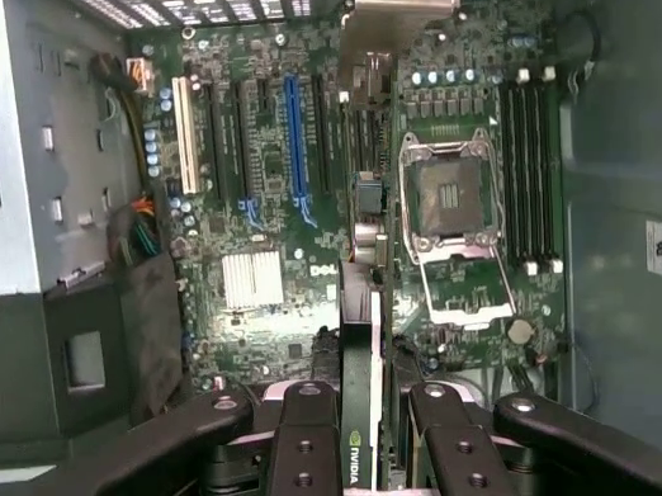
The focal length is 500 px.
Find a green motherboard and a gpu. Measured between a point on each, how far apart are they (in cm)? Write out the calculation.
Green motherboard: at (253, 279), depth ≈ 38.7 cm
Gpu: at (362, 368), depth ≈ 13.0 cm
Gap across the image ≈ 7.5 cm
Depth gap = 38.7 - 13.0 = 25.7 cm
Distance = √(gap across the image² + depth gap²) = √(7.5² + 25.7²) = 26.8 cm
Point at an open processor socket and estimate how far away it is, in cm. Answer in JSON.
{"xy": [448, 192], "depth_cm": 39.1}
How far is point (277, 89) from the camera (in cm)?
38.2
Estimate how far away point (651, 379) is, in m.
0.290
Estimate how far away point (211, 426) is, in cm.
8.9
